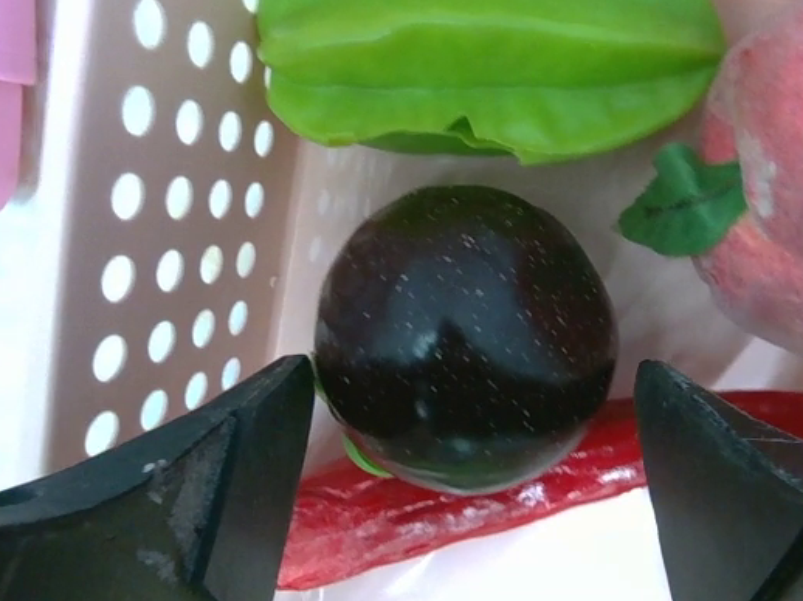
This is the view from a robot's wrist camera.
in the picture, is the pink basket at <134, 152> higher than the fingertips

yes

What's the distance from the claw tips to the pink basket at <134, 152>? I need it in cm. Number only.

8.0

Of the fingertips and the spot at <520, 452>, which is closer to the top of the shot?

the fingertips

